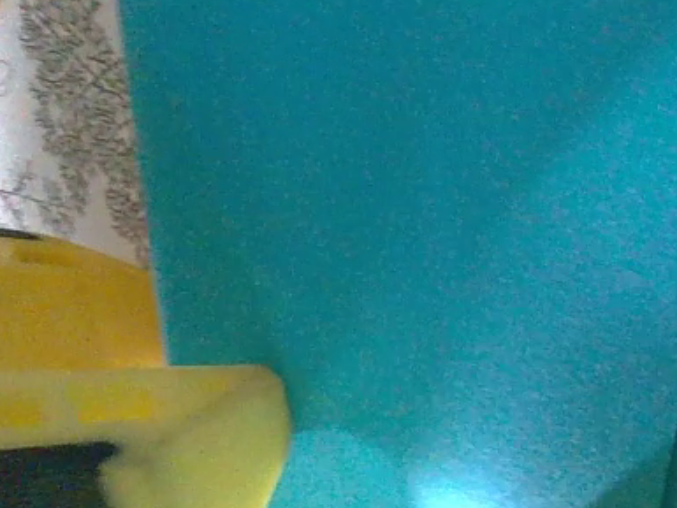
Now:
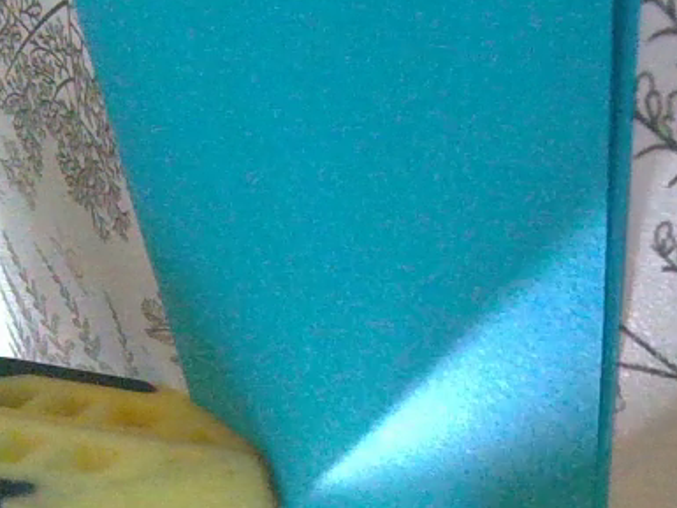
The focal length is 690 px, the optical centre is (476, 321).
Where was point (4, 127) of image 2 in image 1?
[47, 168]
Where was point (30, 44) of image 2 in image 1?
[95, 88]
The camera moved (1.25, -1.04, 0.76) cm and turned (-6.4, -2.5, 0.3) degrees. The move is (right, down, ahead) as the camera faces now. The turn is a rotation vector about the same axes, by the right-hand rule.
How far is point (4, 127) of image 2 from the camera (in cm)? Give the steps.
In image 1: (47, 168)
Lens distortion: too large to triangulate
Estimated depth ≈ 16.1 cm
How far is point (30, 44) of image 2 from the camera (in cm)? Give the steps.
In image 1: (95, 88)
Lens distortion: too large to triangulate
Estimated depth ≈ 13.1 cm
